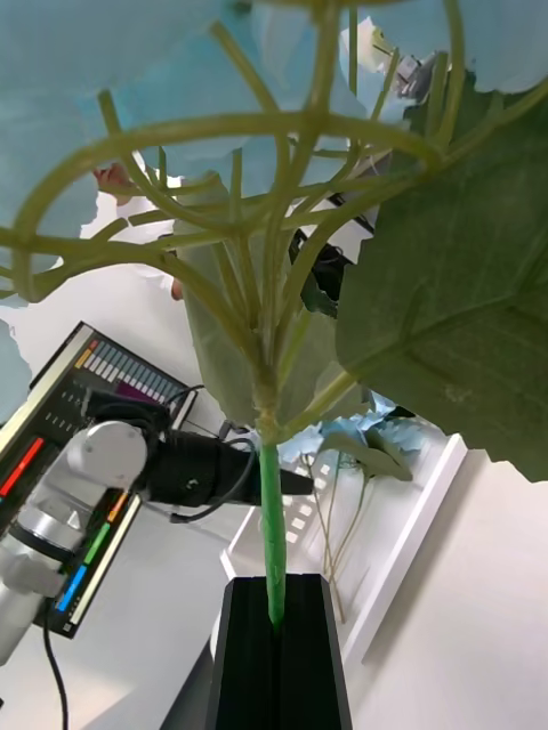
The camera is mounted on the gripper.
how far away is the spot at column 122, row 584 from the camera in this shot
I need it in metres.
~2.146 m
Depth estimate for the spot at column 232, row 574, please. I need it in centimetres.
~65.7 cm
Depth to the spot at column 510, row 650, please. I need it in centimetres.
~39.2 cm
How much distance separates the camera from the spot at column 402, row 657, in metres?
~0.481 m
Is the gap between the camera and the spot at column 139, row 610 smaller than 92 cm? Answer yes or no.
No
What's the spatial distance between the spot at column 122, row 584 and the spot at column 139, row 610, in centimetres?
~16.8 cm
